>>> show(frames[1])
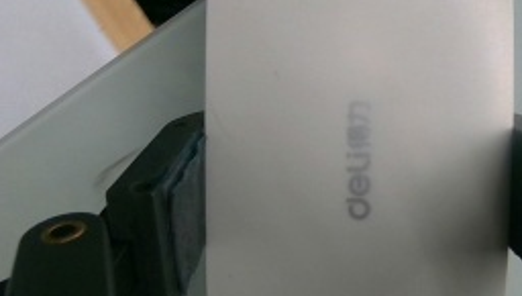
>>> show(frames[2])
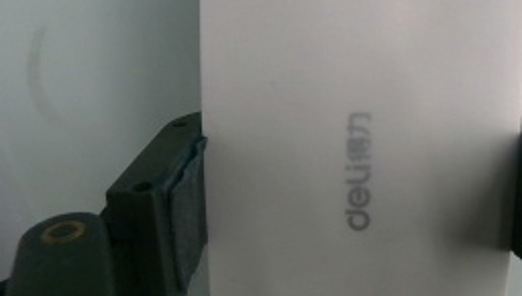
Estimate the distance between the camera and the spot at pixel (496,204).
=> 8.4 centimetres
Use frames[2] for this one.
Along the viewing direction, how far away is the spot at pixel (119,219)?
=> 7.2 centimetres
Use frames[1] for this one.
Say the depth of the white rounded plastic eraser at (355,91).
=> 8.7 centimetres
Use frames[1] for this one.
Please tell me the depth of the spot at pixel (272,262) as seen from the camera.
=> 9.2 centimetres
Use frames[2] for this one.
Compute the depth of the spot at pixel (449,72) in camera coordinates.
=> 8.2 centimetres
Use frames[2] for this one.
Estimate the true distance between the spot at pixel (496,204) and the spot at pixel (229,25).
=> 6.4 centimetres
